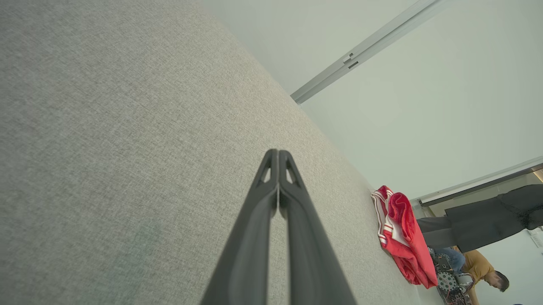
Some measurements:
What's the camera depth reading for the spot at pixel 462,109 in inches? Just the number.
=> 30.6
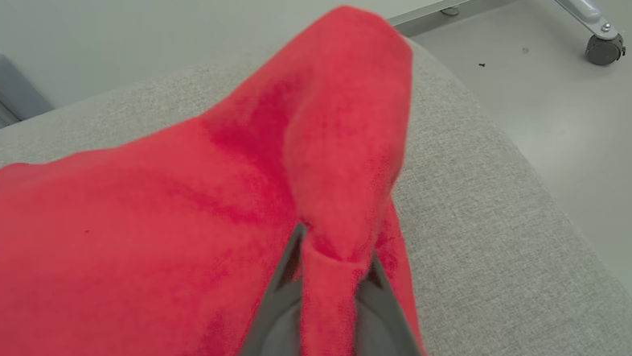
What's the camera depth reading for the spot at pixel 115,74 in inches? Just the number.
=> 23.4
